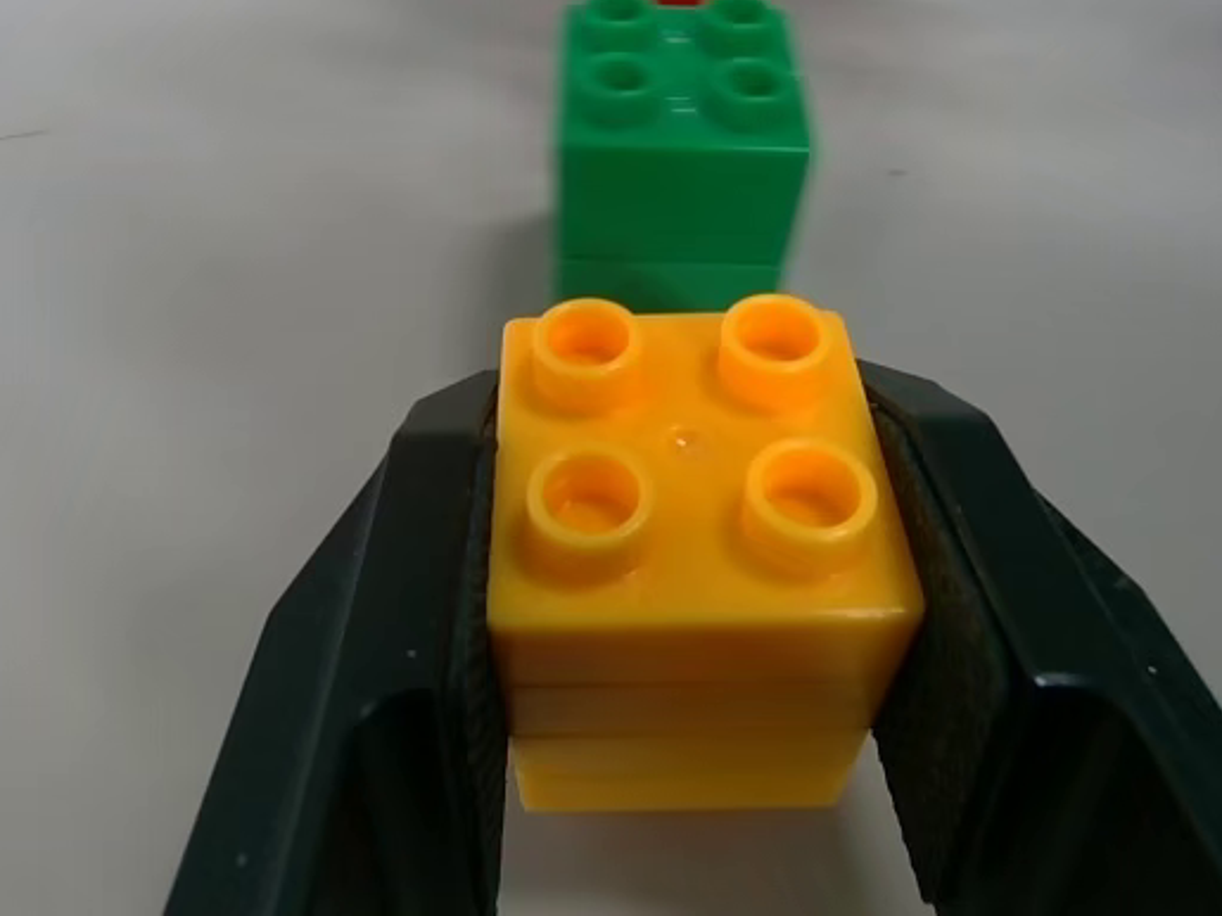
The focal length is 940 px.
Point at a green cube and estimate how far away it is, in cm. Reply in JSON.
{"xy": [684, 115], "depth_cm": 11.2}
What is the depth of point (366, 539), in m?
0.067
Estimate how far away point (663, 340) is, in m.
0.088
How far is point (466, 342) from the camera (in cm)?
13.2
